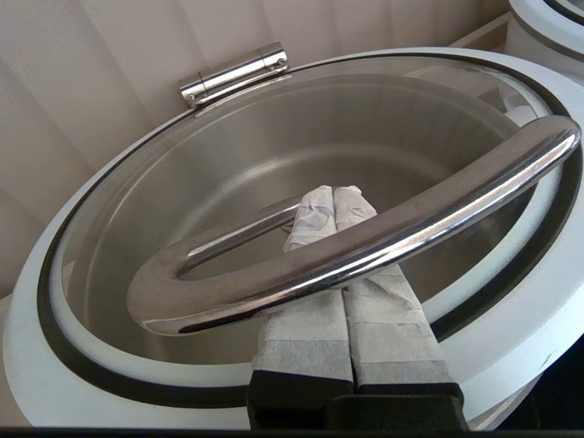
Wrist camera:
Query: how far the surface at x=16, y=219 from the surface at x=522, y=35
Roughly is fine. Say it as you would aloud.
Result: five hundred twenty-seven millimetres
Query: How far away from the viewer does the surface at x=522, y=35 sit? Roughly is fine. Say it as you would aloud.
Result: three hundred forty-four millimetres
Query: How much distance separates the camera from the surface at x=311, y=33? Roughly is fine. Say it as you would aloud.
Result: four hundred forty-nine millimetres
